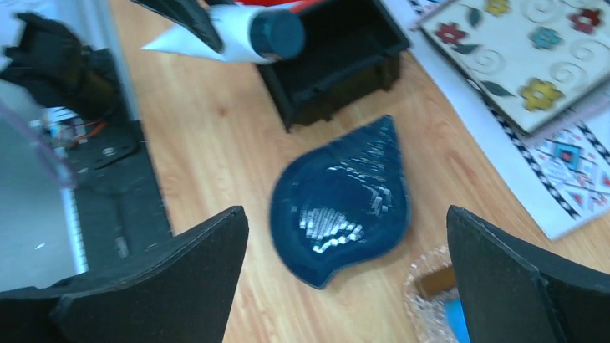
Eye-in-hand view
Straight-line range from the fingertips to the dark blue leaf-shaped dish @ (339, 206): 27.2 centimeters.
